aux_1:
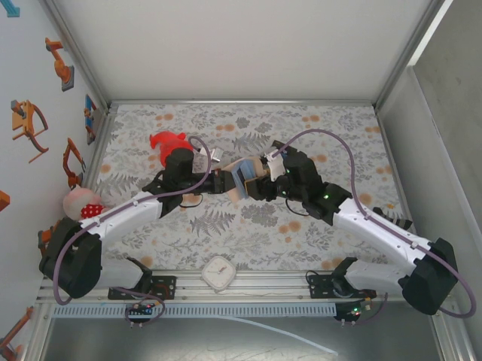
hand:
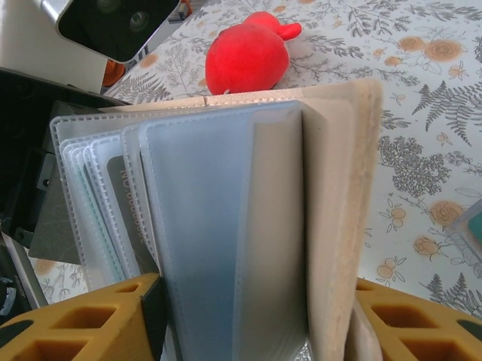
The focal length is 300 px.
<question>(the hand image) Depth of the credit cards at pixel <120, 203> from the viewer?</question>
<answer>0.089m</answer>
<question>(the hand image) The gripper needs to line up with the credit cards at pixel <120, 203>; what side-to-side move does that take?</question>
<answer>left by 0.037m</answer>
